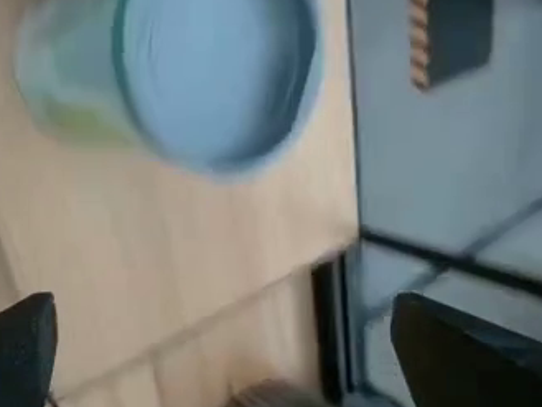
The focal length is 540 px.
Depth reading at the spot at pixel 229,46? Tell me briefly.
14.2 centimeters.
From this vantage point, how far off is the spot at pixel 523,116? Tell me briefly.
The camera is 240.5 centimeters from the spot at pixel 523,116.
what's the real distance the spot at pixel 83,142 to the spot at pixel 4,340
Tell me briefly.
Roughly 14.0 centimeters in a straight line.
Is the spot at pixel 32,10 located more distant from the camera compared to the spot at pixel 527,201?
No.
which one closer to camera, the spot at pixel 378,27 or the spot at pixel 4,340? Tell me briefly.
Closer: the spot at pixel 4,340
How far from the camera would you say the spot at pixel 83,142 is? Tell me briefly.
Its depth is about 20.3 centimeters.
Say how far the spot at pixel 378,27 is from the spot at pixel 527,201. Tell me briefly.
roughly 134.0 centimeters
